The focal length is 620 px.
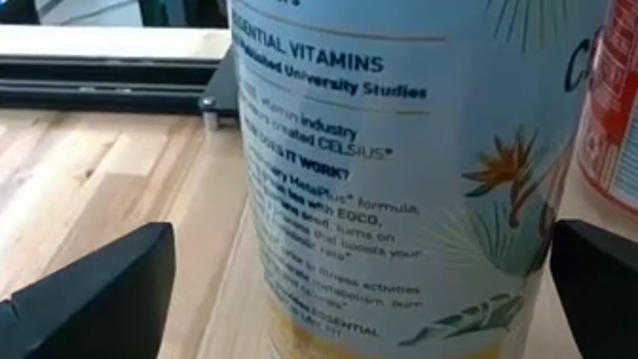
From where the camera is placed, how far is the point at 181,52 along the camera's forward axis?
0.637 metres

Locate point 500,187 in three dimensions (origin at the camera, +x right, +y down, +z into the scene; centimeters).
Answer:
(2.5, 0.1, 8.7)

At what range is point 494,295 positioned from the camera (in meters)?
0.100

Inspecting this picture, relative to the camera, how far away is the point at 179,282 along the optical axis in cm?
39.1

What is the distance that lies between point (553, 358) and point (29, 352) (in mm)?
137

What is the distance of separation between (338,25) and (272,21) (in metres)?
0.010

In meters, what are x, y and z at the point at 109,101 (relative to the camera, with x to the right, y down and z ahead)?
(-0.193, -0.072, 0.561)

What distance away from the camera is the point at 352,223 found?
91mm

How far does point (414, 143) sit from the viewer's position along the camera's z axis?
0.080 m

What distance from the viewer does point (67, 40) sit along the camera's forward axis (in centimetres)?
66.3

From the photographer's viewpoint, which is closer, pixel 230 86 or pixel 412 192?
pixel 412 192

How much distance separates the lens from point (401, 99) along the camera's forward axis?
0.077 m

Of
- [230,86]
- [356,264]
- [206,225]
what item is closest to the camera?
[356,264]

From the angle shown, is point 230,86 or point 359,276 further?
point 230,86

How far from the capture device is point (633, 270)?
0.086 m

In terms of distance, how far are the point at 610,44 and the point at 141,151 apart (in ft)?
1.320

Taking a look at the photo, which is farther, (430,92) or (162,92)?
(162,92)

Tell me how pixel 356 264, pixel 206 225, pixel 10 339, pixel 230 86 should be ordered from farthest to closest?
1. pixel 230 86
2. pixel 206 225
3. pixel 356 264
4. pixel 10 339

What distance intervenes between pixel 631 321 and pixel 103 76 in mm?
586

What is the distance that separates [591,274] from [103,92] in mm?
532

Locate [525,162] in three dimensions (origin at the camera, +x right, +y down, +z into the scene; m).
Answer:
(0.029, -0.002, 0.086)

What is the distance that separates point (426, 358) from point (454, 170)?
0.127 ft

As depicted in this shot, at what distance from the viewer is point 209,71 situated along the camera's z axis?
584mm
